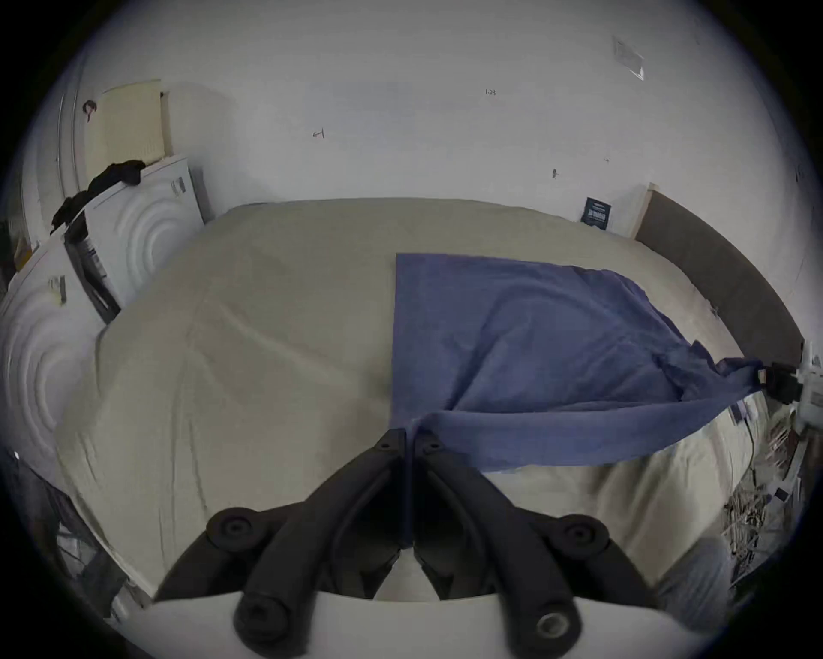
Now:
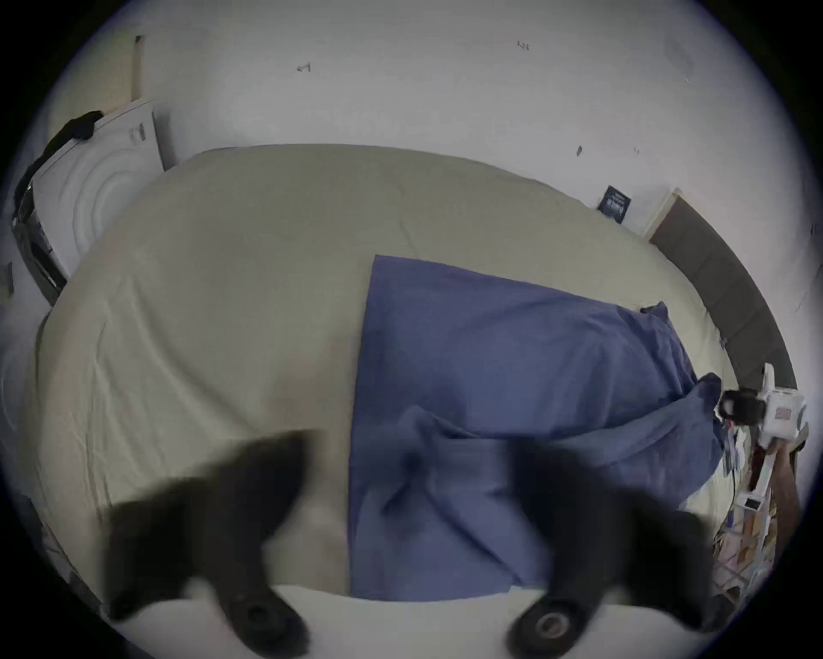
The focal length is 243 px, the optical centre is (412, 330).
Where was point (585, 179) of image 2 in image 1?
[564, 196]
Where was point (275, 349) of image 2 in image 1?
[345, 322]
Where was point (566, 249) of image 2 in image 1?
[539, 256]
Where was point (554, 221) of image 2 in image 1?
[531, 237]
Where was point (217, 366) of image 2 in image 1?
[306, 334]
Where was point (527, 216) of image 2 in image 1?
[507, 237]
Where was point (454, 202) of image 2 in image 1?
[449, 235]
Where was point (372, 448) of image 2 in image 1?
[408, 360]
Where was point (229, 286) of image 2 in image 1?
[305, 293]
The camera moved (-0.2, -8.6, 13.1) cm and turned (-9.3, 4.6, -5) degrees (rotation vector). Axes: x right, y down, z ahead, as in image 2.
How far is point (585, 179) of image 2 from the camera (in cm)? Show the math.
In image 1: (564, 196)
Lens distortion: too large to triangulate
Estimated depth: about 67.8 cm
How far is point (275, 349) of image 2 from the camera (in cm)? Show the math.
In image 1: (345, 322)
Lens distortion: too large to triangulate
Estimated depth: about 17.7 cm
